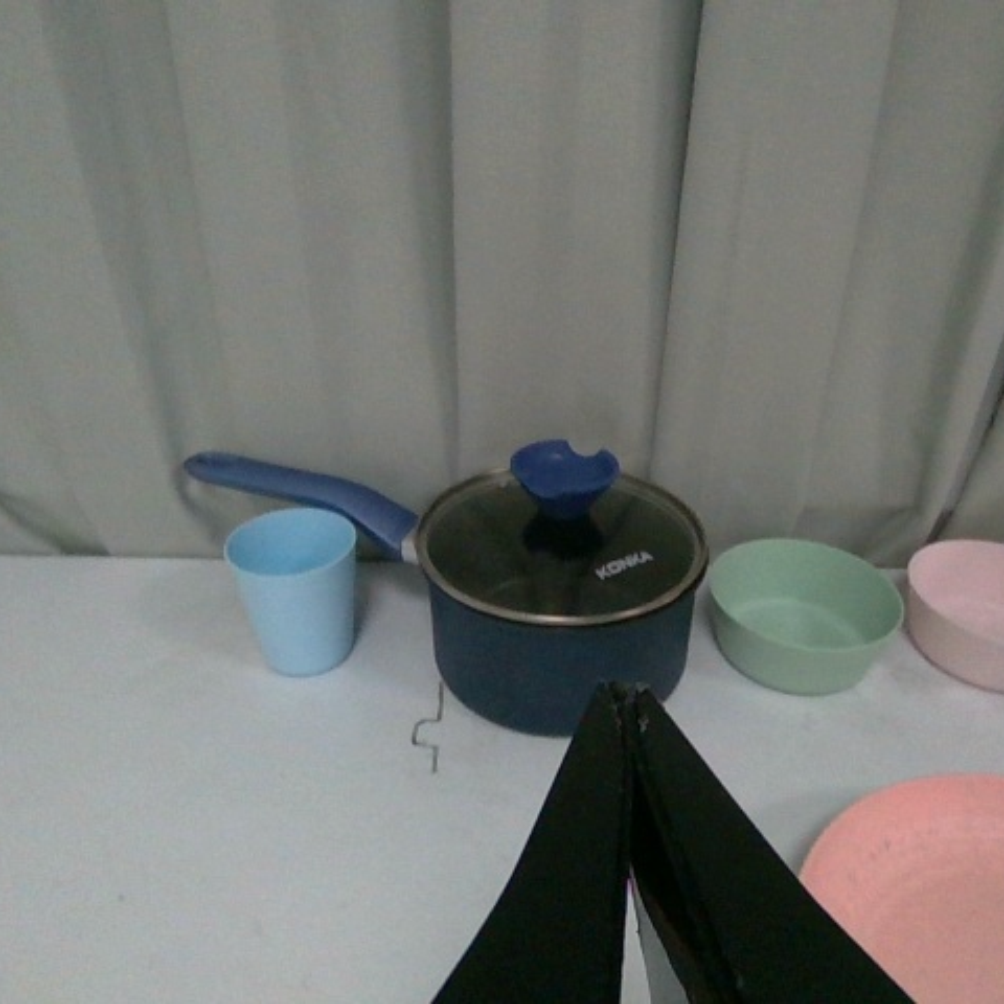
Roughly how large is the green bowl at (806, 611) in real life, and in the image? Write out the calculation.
True size: about 11.5 cm
Endpoints: (714, 617), (902, 617)
Apparent size = 902 - 714 = 188 px
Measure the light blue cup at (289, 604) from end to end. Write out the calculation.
True size: about 10.2 cm
Endpoints: (289, 509), (289, 674)
Apparent size = 674 - 509 = 165 px
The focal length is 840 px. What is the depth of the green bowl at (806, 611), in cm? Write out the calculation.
Distance = focal length * true size / apparent size = 840 * 11.5 / 188 = 51.4 cm
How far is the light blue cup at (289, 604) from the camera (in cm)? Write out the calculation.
Distance = focal length * true size / apparent size = 840 * 10.2 / 165 = 51.9 cm
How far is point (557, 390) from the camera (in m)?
0.519
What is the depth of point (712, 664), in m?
0.533
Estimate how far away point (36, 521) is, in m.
0.604
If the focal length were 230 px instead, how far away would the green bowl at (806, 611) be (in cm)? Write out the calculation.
Distance = focal length * true size / apparent size = 230 * 11.5 / 188 = 14.1 cm
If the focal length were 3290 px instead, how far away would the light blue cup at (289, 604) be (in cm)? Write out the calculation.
Distance = focal length * true size / apparent size = 3290 * 10.2 / 165 = 203.4 cm
